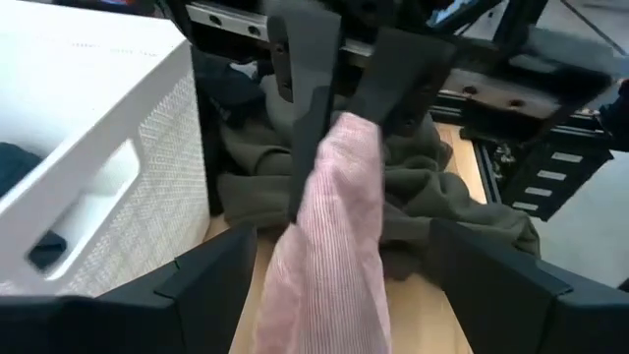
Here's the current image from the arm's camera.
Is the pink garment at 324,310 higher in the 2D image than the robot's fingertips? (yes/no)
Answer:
No.
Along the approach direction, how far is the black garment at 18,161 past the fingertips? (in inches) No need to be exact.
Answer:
Around 9 inches forward.
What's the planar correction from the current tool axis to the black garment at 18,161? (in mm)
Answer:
It's 324 millimetres left and 38 millimetres down.
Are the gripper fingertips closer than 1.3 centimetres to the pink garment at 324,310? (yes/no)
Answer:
No
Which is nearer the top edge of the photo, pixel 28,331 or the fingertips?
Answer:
The fingertips are nearer the top of the photo than pixel 28,331.
